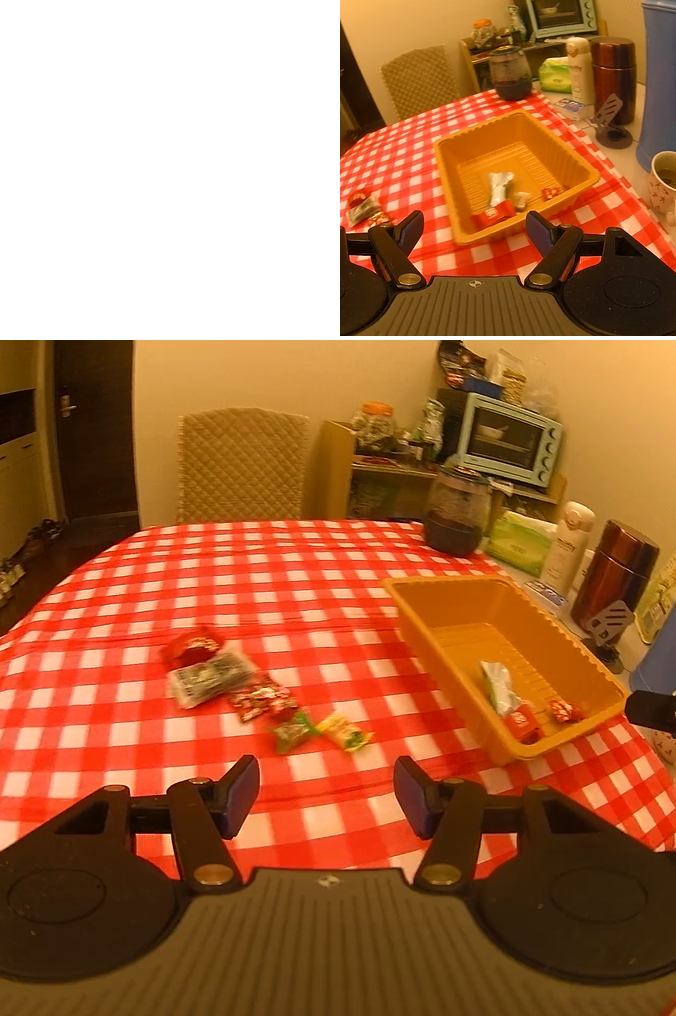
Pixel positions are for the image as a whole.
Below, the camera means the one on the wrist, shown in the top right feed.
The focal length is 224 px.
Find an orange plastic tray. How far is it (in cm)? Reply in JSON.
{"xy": [589, 180], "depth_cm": 27.1}
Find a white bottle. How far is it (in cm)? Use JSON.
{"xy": [580, 74], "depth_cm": 49.9}
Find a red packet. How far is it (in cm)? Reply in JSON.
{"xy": [496, 214], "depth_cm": 30.8}
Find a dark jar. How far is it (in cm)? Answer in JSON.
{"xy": [510, 74], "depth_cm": 62.1}
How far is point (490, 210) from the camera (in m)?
0.315
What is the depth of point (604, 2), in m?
0.888
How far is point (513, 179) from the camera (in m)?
0.410
